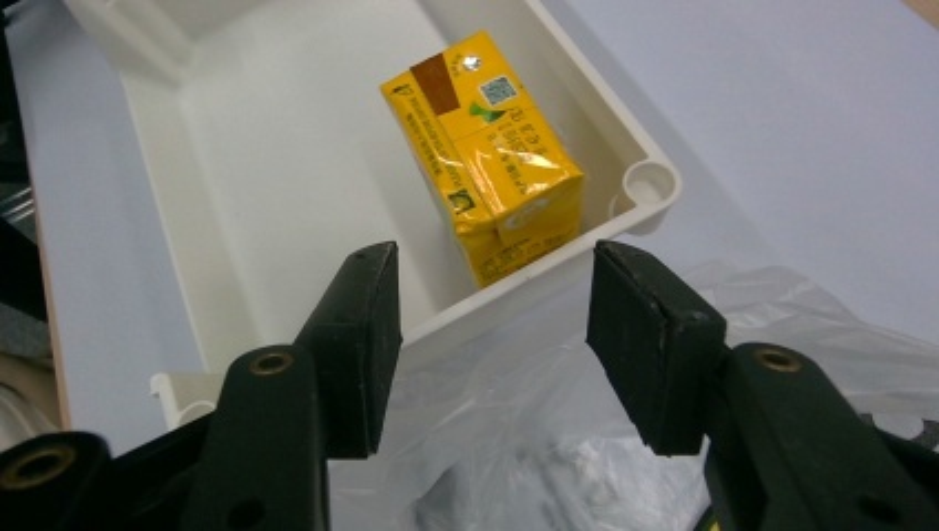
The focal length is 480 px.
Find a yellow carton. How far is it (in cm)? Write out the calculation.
Pixel: (503, 175)
Opposite edges: (430, 185), (548, 126)
Span in pixels = sqrt((548 - 430)^2 + (185 - 126)^2) = 132 px
True span ≈ 3.9 cm
Depth = focal length * true span / span in pixels = 480 * 3.9 / 132 = 14.2 cm
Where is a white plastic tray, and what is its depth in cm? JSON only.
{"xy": [282, 167], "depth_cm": 28.5}
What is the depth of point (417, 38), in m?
0.301
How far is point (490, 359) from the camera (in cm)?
22.7
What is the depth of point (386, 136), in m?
0.280
